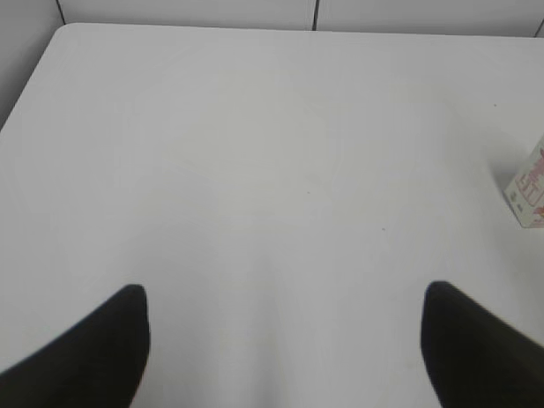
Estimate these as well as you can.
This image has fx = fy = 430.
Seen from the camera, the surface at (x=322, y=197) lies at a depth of 46.8 centimetres.
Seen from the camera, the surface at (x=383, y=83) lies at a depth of 61.0 centimetres.
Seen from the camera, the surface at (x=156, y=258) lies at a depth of 41.0 centimetres.
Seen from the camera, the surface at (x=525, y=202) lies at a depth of 44.3 centimetres.
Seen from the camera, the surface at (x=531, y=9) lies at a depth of 70.1 centimetres.
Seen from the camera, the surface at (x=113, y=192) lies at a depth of 45.8 centimetres.
